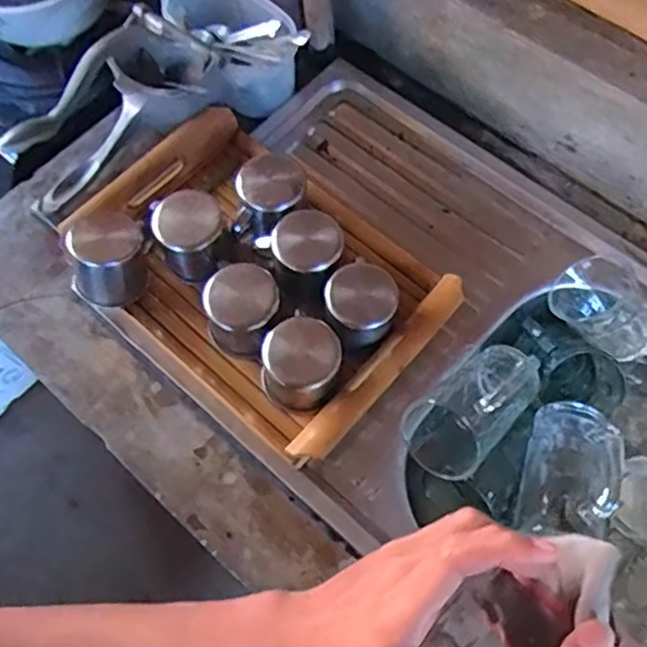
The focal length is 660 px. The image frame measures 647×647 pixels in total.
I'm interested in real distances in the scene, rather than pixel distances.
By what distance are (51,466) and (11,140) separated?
3.450 ft

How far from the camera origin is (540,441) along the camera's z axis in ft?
1.941

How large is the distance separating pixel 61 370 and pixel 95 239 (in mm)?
138

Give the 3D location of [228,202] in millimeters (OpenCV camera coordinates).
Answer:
(-99, -126, 687)

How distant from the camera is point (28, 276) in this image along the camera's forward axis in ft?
2.176

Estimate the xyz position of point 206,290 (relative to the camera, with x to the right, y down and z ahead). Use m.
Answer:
(-0.102, -0.029, 0.575)

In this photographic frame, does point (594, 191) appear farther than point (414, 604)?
Yes

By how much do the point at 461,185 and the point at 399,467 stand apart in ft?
1.019

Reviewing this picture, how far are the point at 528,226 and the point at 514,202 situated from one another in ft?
0.102

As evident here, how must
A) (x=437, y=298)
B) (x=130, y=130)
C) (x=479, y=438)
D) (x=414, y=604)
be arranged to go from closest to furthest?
(x=414, y=604) → (x=479, y=438) → (x=437, y=298) → (x=130, y=130)

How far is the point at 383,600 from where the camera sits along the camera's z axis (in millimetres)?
317

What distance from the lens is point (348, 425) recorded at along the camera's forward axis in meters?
0.553

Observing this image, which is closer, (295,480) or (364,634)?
(364,634)

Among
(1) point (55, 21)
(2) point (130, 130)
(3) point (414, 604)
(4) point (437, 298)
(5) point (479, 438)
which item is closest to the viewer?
(3) point (414, 604)

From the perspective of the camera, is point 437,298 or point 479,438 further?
point 437,298

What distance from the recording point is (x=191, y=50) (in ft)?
2.175

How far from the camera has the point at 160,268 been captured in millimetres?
668

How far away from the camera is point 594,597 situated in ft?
1.042

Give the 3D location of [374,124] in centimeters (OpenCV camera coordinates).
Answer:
(5.8, -22.3, 74.0)

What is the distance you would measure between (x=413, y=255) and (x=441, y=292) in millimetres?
80

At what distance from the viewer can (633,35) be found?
62.7cm

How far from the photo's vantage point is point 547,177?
0.719 m

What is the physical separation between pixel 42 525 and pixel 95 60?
1.121 m
